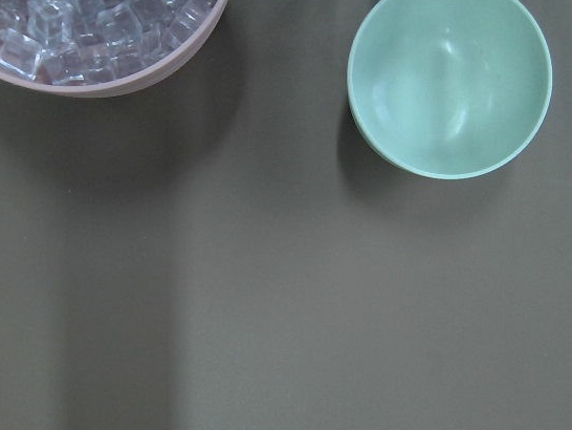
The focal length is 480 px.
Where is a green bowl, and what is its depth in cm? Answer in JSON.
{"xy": [451, 68], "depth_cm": 37.1}
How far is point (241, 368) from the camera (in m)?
0.375
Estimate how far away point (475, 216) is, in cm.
37.8
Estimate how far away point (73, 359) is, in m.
0.373
